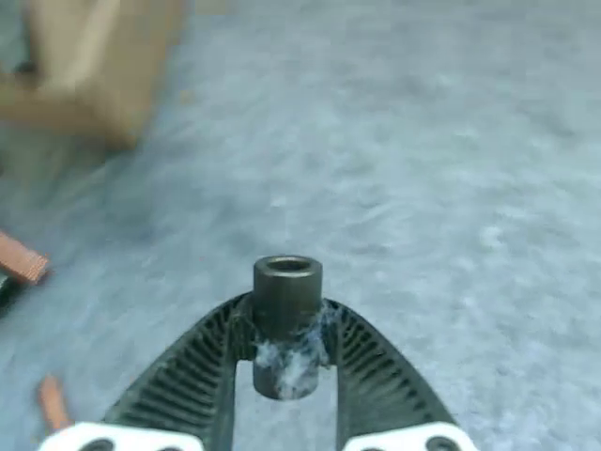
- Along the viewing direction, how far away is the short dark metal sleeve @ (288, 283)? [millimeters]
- 99 mm
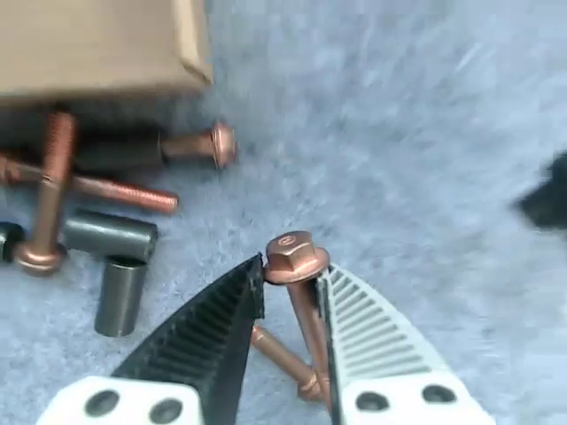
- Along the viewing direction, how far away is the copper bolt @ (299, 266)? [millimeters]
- 124 mm
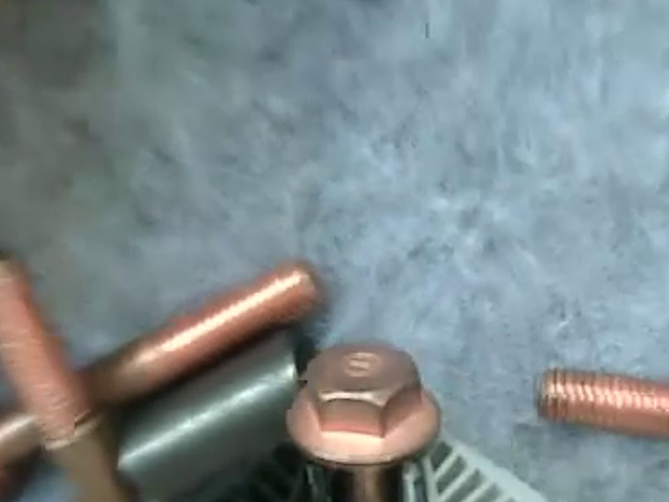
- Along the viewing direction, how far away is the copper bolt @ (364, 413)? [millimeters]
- 107 mm
